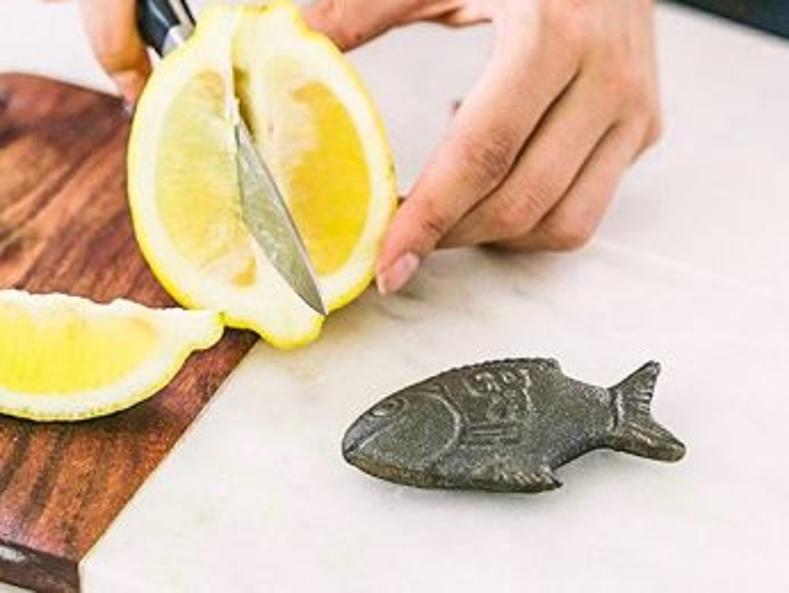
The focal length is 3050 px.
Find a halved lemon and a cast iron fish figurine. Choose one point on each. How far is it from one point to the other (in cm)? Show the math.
Halved lemon: pixel (293, 147), depth ≈ 74.0 cm
Cast iron fish figurine: pixel (502, 427), depth ≈ 69.0 cm
Difference in the image plane ≈ 8.0 cm
Depth difference = 74.0 - 69.0 = 5.0 cm
Distance = √(difference in the image plane² + depth difference²) = √(8.0² + 5.0²) = 9.4 cm
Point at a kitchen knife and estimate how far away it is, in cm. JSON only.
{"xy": [251, 169], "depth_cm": 72.2}
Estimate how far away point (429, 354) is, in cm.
72.8
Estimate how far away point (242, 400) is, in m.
0.712
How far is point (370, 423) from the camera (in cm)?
69.0
